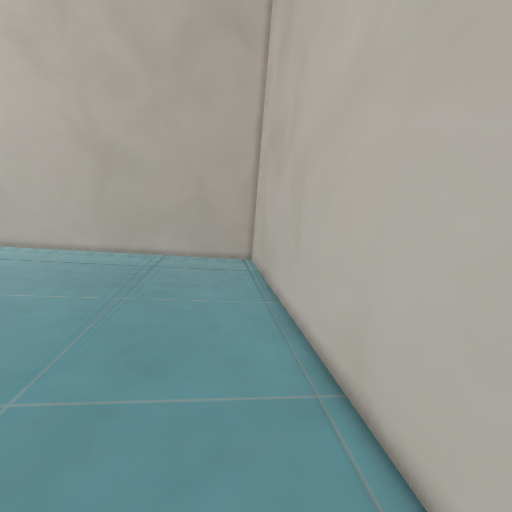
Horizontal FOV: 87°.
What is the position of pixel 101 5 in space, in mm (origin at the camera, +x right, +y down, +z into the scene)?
(-739, -1198, 1295)

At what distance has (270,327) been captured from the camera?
69.6cm

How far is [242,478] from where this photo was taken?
29.9 cm

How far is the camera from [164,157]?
4.767 feet

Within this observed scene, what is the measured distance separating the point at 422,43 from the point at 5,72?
1.798m

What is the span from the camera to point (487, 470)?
22.4 cm

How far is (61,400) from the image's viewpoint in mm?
391

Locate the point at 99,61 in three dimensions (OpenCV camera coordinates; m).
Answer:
(-0.771, -0.958, 1.333)

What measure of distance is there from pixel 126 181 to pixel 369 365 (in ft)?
4.813

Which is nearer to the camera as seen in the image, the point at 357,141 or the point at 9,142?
the point at 357,141

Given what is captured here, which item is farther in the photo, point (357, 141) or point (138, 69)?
point (138, 69)

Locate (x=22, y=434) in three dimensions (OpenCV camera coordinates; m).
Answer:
(-0.286, 0.218, 0.331)

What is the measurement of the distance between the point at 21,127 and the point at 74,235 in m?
0.566

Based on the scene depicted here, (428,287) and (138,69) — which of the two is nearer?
(428,287)

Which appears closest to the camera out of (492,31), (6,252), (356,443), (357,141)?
(492,31)

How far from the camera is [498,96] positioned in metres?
0.232

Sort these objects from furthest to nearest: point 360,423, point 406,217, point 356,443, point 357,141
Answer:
1. point 357,141
2. point 360,423
3. point 356,443
4. point 406,217

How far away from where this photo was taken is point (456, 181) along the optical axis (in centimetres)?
26.8

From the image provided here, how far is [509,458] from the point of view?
20.9 cm

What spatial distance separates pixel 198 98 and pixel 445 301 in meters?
1.531

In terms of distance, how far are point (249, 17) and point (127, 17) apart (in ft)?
1.973

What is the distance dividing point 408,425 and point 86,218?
1619mm

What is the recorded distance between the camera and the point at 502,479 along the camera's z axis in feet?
0.697
